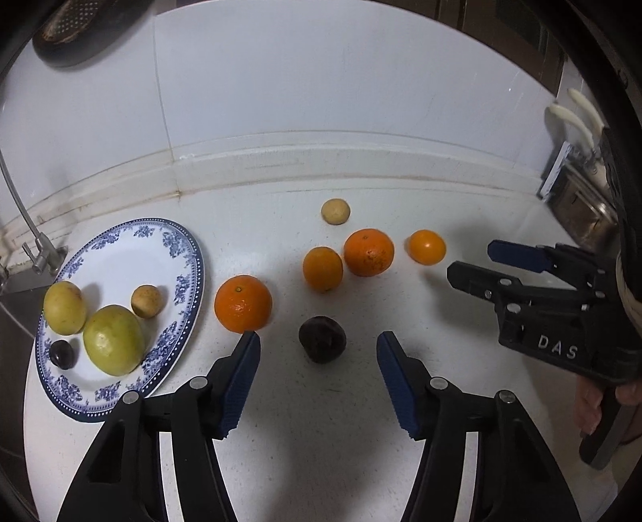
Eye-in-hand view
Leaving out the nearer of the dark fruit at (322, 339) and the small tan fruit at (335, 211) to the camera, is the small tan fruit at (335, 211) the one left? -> yes
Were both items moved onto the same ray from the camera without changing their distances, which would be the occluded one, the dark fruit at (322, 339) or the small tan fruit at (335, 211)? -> the small tan fruit
